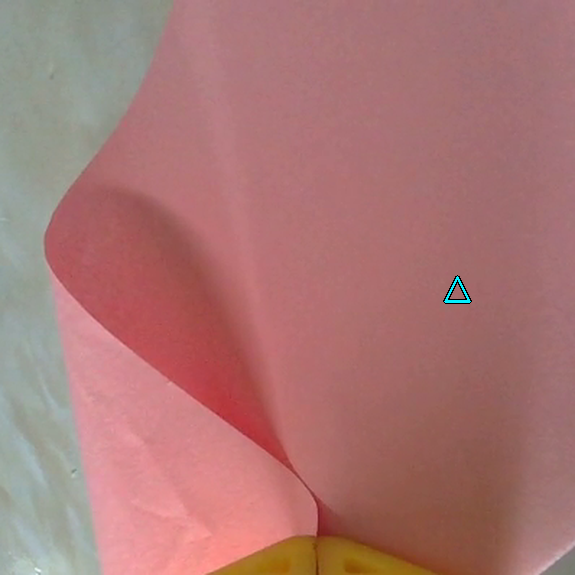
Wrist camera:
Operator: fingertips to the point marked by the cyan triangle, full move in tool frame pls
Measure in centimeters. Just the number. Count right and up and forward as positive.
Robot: (1.8, 4.8, 0.1)
